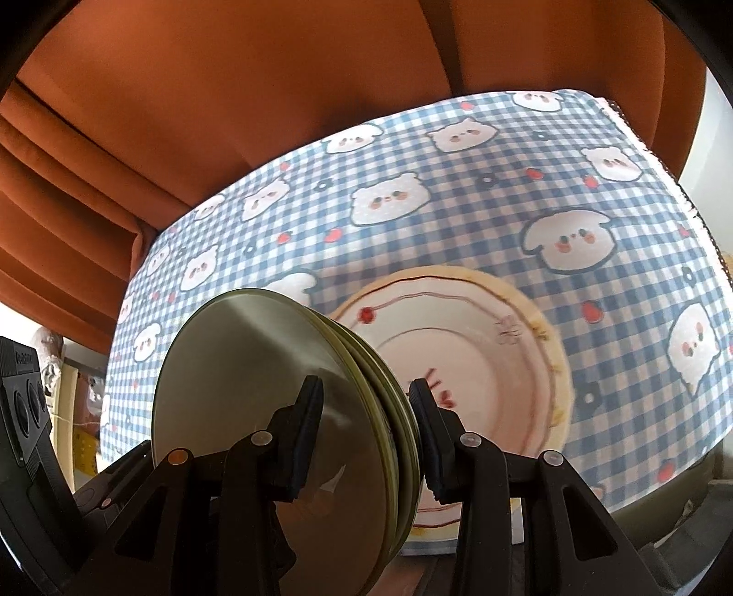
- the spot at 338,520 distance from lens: 0.10m
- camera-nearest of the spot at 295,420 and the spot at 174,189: the spot at 295,420
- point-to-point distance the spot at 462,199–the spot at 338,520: 0.31m
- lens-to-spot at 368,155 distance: 0.38m
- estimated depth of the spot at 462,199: 0.29m
